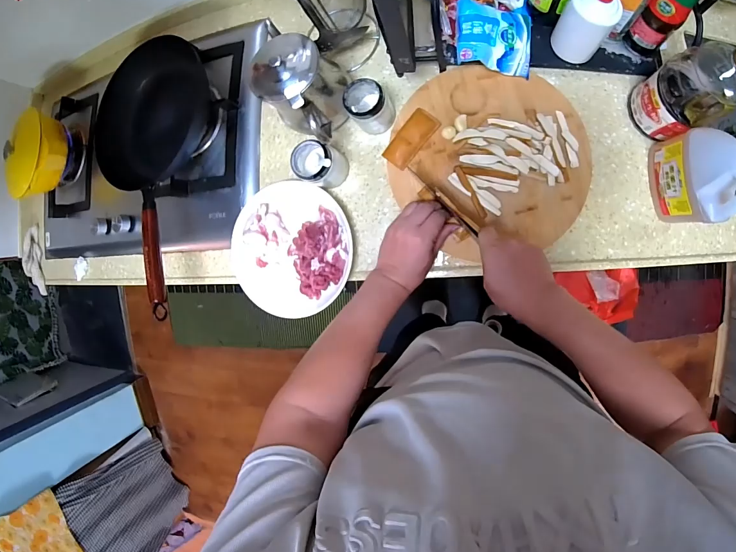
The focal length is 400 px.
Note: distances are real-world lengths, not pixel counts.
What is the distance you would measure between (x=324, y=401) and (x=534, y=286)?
282 mm

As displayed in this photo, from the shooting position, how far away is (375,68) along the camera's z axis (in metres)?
0.62

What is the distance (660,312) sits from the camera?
53.34 inches

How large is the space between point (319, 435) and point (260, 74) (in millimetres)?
458

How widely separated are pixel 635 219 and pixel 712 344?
1.35 m

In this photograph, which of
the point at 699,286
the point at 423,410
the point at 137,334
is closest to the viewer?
the point at 423,410

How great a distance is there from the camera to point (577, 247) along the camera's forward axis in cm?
57.8

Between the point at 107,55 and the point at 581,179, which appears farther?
the point at 107,55

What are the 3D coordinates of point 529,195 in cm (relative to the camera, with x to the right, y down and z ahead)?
(24.9, -12.4, 56.9)

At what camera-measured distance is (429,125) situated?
58.5cm

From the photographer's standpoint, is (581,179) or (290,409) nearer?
(290,409)

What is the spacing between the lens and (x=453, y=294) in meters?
1.41

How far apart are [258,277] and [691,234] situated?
77.9cm

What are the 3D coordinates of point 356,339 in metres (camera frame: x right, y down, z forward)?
(-0.015, 0.078, 0.488)

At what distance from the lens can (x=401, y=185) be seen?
0.62m

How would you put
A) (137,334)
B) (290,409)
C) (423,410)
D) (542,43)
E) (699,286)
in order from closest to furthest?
(423,410) < (290,409) < (542,43) < (699,286) < (137,334)

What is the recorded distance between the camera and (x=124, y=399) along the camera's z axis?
1.61m

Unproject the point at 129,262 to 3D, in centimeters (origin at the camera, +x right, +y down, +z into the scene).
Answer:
(-56.1, -2.2, 80.1)

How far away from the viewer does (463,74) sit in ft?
1.86

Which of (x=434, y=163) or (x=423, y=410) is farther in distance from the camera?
(x=434, y=163)

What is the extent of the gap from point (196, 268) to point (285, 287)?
0.22 metres

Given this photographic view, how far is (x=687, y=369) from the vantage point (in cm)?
132.1

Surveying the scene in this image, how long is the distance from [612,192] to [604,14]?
29.9cm
